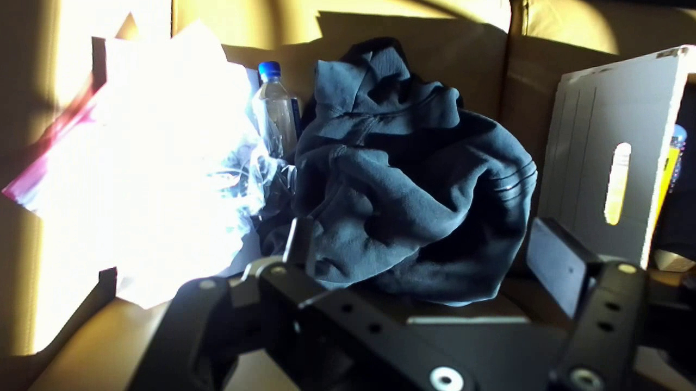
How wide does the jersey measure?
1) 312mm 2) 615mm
1
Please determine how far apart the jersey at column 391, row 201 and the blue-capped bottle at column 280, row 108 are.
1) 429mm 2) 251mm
2
